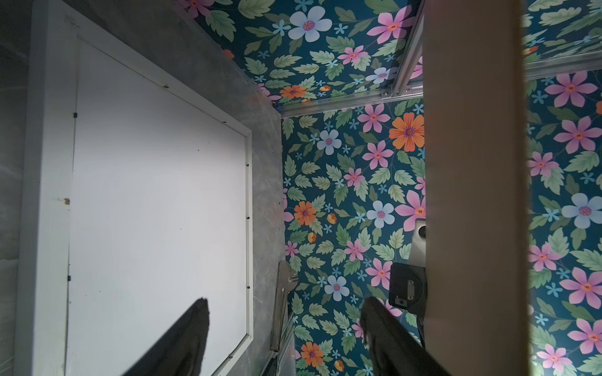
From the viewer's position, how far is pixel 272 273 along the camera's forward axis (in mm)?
638

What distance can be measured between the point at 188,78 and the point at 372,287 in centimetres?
77.7

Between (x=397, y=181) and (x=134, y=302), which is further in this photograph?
(x=397, y=181)

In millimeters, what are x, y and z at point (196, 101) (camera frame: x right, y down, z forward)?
(-145, -128, 322)

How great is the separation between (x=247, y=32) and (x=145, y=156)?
325 millimetres

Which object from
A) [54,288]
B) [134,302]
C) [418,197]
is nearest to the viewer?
[54,288]

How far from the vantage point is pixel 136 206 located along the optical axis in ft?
0.767

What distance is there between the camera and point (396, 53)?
51.4 centimetres

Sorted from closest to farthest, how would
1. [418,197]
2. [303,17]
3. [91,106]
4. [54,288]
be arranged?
[54,288], [91,106], [303,17], [418,197]

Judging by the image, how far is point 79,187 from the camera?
7.31 inches

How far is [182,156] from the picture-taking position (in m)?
0.299

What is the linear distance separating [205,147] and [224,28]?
235mm

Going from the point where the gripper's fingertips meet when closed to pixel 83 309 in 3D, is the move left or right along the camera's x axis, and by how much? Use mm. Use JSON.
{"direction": "left", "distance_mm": 182}

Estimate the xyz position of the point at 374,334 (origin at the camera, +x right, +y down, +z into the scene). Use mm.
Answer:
(33, 53, 82)

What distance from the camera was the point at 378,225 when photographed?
0.726m

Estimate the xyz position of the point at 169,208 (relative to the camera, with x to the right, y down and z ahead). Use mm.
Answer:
(-158, 22, 273)

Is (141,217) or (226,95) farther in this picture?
(226,95)

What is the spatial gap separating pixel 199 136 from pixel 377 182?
0.596 meters

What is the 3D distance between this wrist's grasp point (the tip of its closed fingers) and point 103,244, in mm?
208

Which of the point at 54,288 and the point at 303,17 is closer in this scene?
the point at 54,288

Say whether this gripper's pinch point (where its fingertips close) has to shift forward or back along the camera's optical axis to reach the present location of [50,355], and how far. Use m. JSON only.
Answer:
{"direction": "forward", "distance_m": 0.069}

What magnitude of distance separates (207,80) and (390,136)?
590 mm

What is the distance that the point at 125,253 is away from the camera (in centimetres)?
21.9

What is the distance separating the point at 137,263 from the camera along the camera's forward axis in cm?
23.1

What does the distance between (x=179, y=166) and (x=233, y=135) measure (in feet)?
0.517

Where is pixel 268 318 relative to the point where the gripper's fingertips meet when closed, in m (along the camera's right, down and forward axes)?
(-0.061, 0.292, 0.505)

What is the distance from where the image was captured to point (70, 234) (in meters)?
0.178
